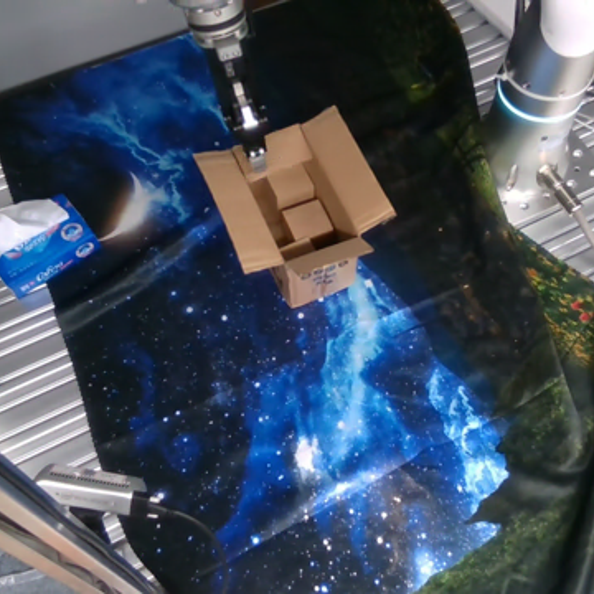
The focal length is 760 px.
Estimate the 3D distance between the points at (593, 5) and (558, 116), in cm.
19.8
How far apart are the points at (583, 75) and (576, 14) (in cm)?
12.0
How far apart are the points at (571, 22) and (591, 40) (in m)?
0.048
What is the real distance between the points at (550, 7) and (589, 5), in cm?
4.5
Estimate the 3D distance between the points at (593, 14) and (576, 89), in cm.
14.0
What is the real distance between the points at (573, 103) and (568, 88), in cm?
4.4
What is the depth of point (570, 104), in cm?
105.5
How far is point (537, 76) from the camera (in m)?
1.008
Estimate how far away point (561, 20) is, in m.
0.910
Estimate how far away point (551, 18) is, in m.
0.913
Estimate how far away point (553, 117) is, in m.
1.069
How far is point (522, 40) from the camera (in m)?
0.996
